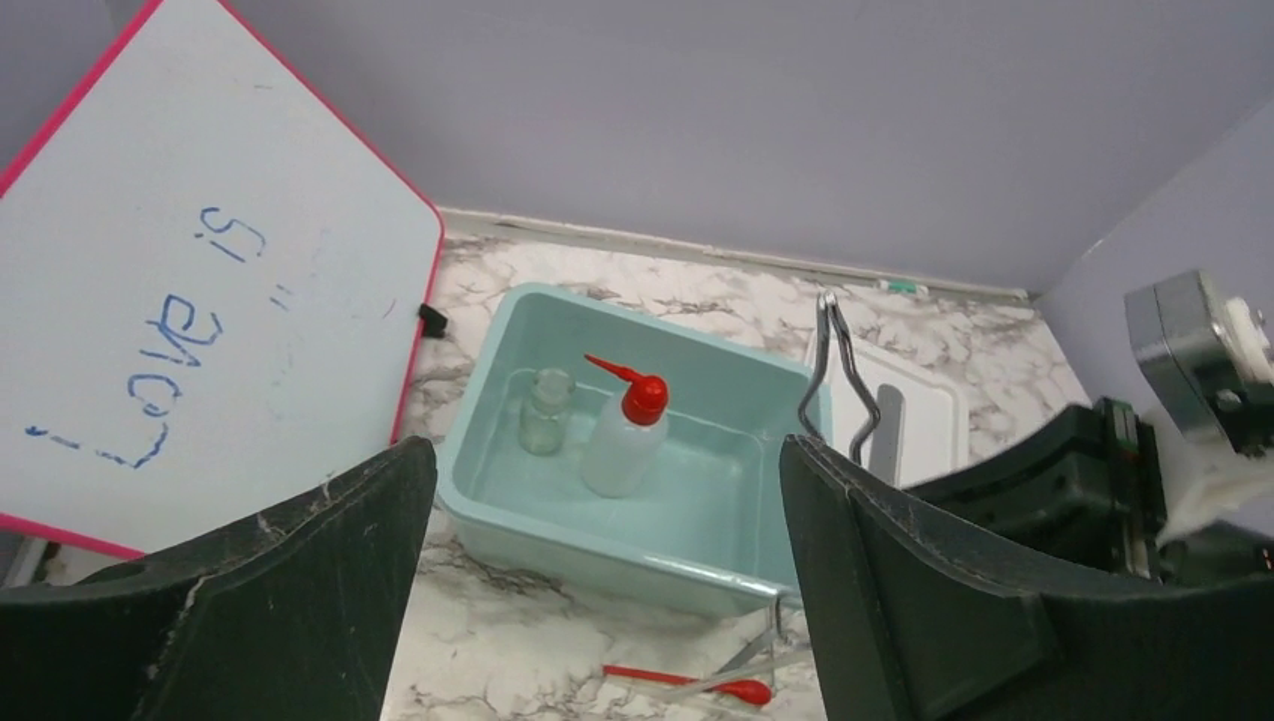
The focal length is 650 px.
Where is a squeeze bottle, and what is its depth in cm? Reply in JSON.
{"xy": [624, 443], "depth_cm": 53.9}
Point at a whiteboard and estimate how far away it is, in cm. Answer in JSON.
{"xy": [194, 301], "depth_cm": 42.9}
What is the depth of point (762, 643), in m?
0.565
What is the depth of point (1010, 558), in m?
0.078
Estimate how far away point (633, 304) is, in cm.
75.9
